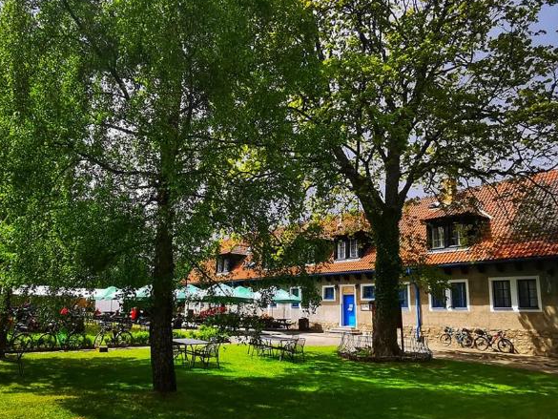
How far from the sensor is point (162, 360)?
10.2m

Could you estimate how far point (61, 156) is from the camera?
8.64m

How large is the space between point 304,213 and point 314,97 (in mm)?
4419

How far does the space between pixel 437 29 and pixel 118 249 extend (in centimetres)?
1428

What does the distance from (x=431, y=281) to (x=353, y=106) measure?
765 cm

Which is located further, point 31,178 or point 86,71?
point 86,71

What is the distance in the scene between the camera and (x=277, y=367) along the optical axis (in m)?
15.3

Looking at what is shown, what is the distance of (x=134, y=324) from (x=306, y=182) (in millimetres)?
17473

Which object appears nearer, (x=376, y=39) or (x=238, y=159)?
(x=238, y=159)

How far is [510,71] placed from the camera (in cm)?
1637

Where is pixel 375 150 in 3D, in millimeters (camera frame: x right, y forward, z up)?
(3826, 18104, 2328)

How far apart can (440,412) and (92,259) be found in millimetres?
7878

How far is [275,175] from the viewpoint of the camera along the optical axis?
949cm

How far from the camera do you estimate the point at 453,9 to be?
56.7 ft

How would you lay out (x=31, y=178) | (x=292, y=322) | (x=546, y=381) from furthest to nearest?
(x=292, y=322), (x=546, y=381), (x=31, y=178)

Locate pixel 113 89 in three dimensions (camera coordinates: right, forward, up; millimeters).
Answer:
(-3821, 10423, 2761)

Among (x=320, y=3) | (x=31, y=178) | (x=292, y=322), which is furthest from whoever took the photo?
(x=292, y=322)

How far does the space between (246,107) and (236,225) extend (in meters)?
2.42

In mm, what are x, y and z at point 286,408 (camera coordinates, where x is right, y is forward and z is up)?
(156, 9255, -4209)

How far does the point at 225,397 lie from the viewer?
10.1m

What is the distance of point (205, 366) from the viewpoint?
586 inches

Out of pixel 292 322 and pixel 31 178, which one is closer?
pixel 31 178

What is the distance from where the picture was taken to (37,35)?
1074 cm
